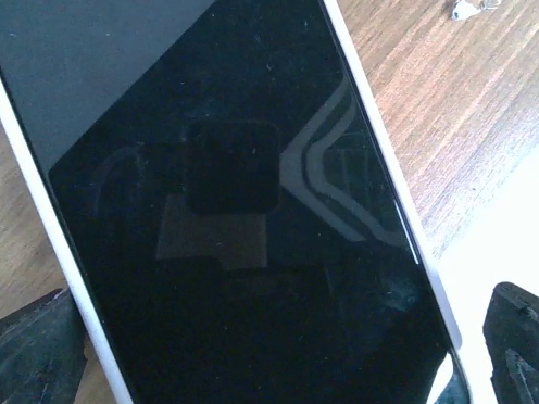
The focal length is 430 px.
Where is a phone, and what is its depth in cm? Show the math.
Location: (168, 62)
Edge pixels: (47, 229), (373, 102)
Size in the image = √((373 - 47)² + (229 - 102)²) = 350 px
True size ≈ 7.7 cm
Depth = focal length · true size / size in the image = 430 · 7.7 / 350 = 9.5 cm
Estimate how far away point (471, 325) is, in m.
0.115
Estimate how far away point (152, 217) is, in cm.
9.1
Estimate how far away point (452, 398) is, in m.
0.102
